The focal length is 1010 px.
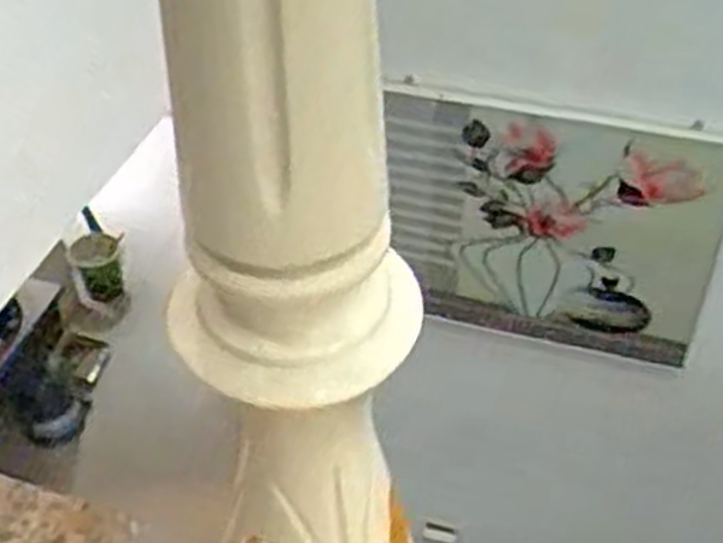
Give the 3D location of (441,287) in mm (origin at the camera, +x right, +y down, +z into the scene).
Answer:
(143, 29, 1817)

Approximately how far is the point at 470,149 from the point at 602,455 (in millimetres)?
776

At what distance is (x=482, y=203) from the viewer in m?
1.638

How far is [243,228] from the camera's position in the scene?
184 millimetres

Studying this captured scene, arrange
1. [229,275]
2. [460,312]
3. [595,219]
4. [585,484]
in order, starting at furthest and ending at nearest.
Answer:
1. [585,484]
2. [460,312]
3. [595,219]
4. [229,275]

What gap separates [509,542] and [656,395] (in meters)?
0.641

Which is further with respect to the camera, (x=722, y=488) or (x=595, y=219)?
(x=722, y=488)

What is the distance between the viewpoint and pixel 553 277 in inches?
67.71

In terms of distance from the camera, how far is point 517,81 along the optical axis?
145.6 centimetres

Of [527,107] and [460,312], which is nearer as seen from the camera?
[527,107]

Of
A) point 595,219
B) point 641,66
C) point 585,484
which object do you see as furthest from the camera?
point 585,484

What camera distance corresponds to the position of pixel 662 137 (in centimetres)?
145.3

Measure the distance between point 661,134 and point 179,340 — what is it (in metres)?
1.339

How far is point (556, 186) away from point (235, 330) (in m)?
1.404

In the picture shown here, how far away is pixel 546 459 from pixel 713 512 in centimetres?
35.1

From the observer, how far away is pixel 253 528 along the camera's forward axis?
25.9cm

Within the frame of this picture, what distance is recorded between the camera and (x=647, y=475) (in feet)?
6.643

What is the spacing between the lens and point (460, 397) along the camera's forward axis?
200.0cm

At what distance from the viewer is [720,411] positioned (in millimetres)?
1837

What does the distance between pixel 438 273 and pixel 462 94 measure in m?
0.395

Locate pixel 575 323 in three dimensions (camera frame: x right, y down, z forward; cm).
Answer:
(37.5, 9.1, 177.1)

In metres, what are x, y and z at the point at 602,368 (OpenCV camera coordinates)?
(0.437, 0.176, 1.835)

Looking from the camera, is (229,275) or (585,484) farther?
(585,484)
